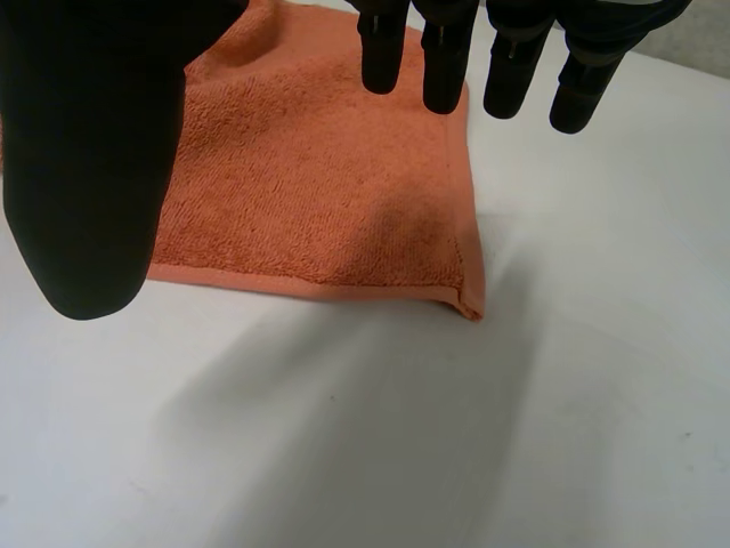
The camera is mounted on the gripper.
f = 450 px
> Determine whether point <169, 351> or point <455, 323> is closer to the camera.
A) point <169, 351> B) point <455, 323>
A
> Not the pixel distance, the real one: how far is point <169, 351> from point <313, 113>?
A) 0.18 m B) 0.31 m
A
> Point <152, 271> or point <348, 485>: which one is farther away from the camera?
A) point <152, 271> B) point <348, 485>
A
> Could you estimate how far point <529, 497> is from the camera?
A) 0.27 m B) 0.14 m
B
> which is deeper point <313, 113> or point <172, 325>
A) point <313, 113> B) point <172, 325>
A
